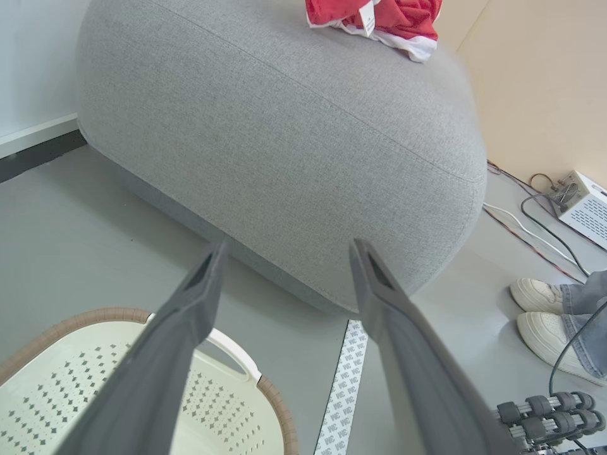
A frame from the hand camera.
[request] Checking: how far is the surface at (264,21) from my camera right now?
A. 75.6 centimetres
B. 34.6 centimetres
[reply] B.
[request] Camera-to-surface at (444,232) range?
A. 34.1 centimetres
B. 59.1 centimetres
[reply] A.
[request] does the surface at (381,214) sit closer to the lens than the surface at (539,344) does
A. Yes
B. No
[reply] A.
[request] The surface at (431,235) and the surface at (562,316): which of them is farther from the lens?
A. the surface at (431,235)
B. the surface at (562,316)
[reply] B.
